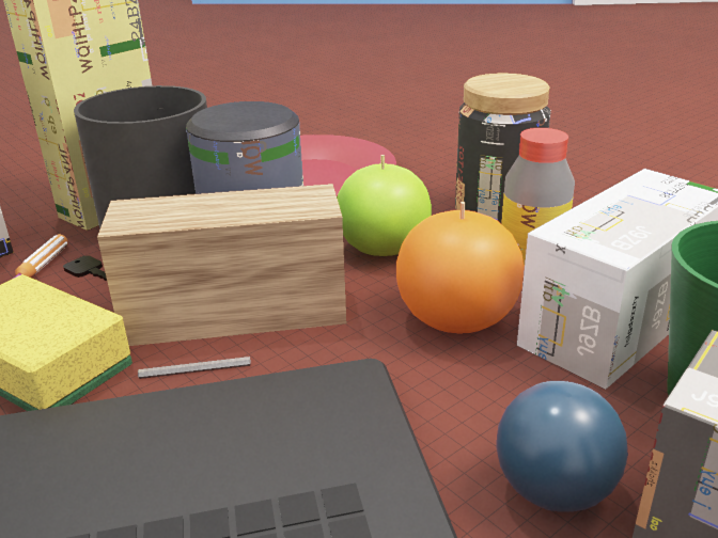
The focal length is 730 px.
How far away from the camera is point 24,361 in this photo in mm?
379

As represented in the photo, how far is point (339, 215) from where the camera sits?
42.8cm

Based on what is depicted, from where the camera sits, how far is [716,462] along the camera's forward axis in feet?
0.871

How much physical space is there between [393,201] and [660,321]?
0.616ft

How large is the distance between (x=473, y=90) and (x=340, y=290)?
0.192 meters

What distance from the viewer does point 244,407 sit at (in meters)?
0.377

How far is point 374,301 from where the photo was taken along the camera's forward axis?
0.485 meters

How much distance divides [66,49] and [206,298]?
0.231m

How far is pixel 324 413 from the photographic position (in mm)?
371

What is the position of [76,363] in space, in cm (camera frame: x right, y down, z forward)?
(-15.2, 5.1, 39.6)

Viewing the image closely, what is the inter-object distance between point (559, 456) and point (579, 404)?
0.080 feet

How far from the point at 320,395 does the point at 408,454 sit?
0.063 metres

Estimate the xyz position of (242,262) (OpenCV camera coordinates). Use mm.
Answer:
(-69, -4, 431)

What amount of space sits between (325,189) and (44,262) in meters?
0.222

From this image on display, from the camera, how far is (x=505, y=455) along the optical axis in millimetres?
313

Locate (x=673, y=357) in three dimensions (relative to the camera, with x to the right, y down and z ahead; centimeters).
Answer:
(16.3, 4.6, 37.3)

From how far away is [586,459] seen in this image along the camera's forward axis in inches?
11.59

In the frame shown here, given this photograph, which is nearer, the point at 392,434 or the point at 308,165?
the point at 392,434

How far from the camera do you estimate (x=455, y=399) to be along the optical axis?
0.395m
